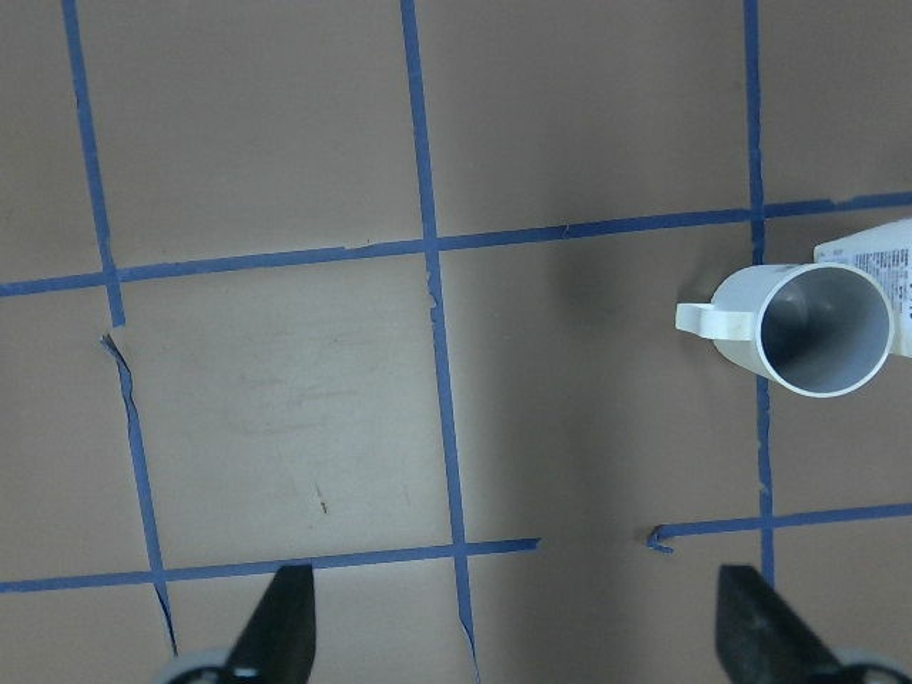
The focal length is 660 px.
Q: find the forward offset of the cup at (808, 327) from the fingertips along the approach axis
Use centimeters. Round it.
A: 33
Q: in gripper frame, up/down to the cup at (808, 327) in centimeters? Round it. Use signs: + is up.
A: 3
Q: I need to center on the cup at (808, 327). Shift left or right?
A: right
